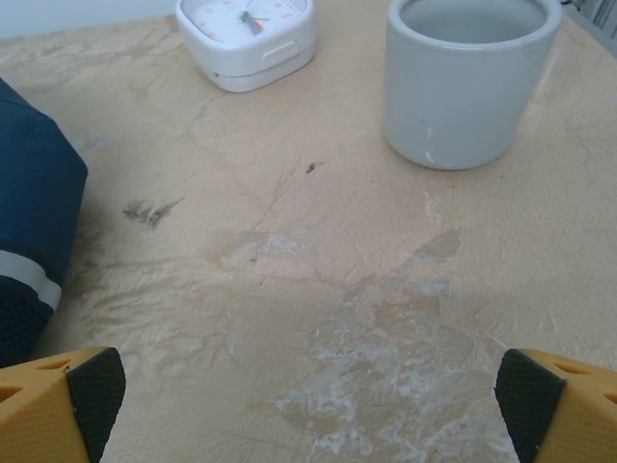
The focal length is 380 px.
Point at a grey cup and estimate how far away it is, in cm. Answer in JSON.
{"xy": [469, 82], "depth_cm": 16.5}
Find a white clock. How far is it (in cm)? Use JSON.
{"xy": [246, 39], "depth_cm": 25.0}
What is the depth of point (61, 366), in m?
0.080
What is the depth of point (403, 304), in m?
0.167
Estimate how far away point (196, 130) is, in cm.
25.7
